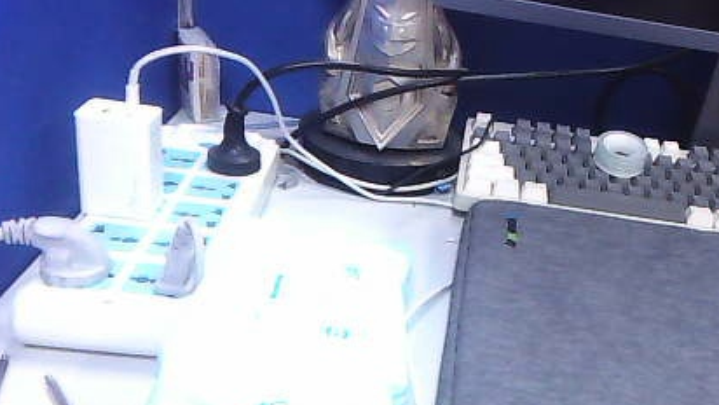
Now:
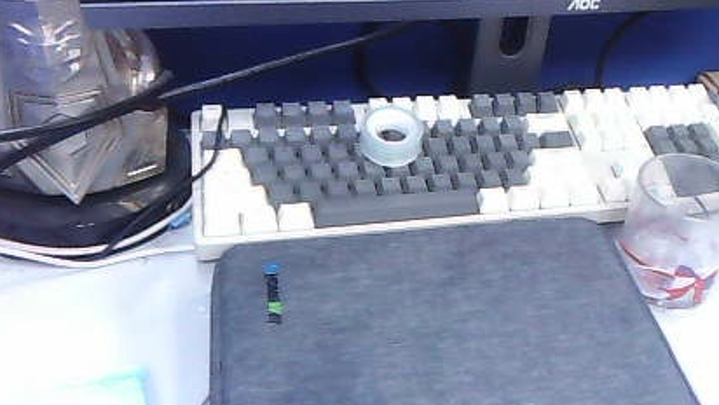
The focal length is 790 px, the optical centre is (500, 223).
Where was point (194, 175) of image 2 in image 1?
[463, 151]
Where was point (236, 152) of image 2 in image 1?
[497, 143]
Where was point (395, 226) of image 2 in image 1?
[613, 214]
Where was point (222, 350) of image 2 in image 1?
[468, 253]
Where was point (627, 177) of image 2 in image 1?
out of view
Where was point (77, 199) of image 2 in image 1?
[380, 147]
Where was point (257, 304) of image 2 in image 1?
[499, 232]
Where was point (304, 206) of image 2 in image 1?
[542, 186]
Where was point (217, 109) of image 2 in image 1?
[487, 117]
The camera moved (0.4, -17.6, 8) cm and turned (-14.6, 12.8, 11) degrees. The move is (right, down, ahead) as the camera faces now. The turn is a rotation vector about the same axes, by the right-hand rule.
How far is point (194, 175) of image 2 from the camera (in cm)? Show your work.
Same point in image 1: (463, 151)
Lens distortion: small
Corrected for the turn = (463, 151) rotated by (14.6, -12.8, -11) degrees = (238, -41)
Parallax in y = -41 − 175 = -216 px
Pixels from centre = -41 − 223 = -264 px
Depth = (focal length × move down − pixels from centre × move ahead) ÷ parallax = (790 × (-17.6) − (-264) × 8) ÷ (-216) = (-13904 − (-2112)) ÷ (-216) = -11792 ÷ (-216) = 54.6 cm
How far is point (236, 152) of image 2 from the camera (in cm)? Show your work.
Same point in image 1: (497, 143)
Lens distortion: small
Corrected for the turn = (497, 143) rotated by (14.6, -12.8, -11) degrees = (274, -55)
Parallax in y = -55 − 152 = -207 px
Pixels from centre = -55 − 223 = -278 px
Depth = (focal length × move down − pixels from centre × move ahead) ÷ parallax = (790 × (-17.6) − (-278) × 8) ÷ (-207) = (-13904 − (-2224)) ÷ (-207) = -11680 ÷ (-207) = 56.4 cm
